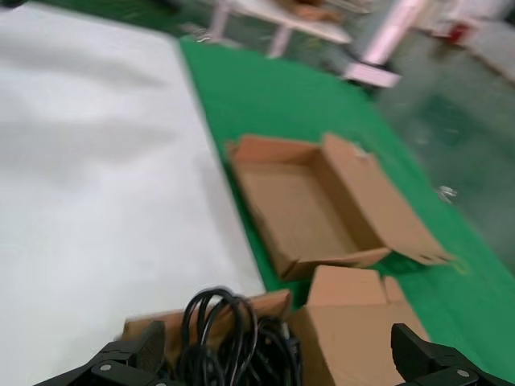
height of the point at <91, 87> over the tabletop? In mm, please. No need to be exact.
Its height is 0 millimeters.

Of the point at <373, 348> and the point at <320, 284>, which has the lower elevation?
The point at <373, 348> is lower.

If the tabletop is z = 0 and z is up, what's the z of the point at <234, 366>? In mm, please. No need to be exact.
Its height is 56 millimeters.

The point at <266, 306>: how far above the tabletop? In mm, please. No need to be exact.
Its height is 44 millimeters.

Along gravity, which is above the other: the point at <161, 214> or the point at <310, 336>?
The point at <310, 336> is higher.

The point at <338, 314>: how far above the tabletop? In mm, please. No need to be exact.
It's 40 millimeters up.

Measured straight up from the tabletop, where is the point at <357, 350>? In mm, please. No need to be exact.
It's 38 millimeters up.

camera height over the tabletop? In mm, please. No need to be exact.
It's 348 millimeters up.

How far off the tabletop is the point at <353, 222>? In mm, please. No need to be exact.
Its height is 24 millimeters.

